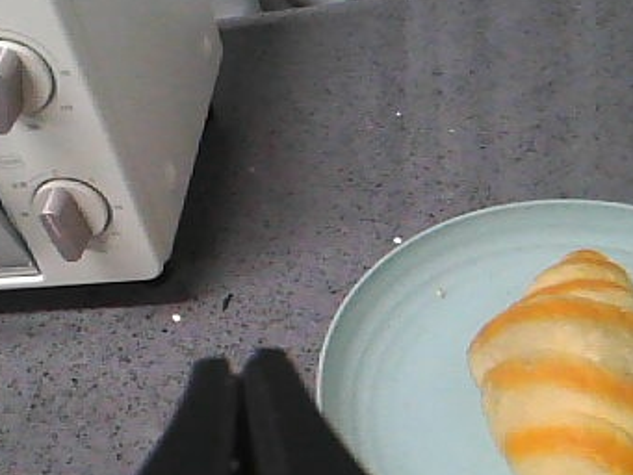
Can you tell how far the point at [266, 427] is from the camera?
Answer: 93 millimeters
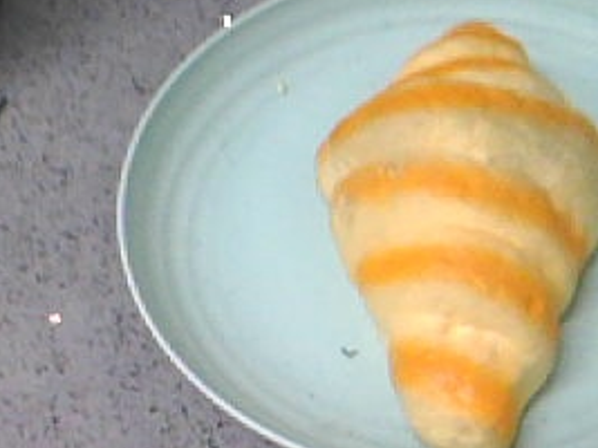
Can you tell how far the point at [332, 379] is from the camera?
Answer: 326 millimeters
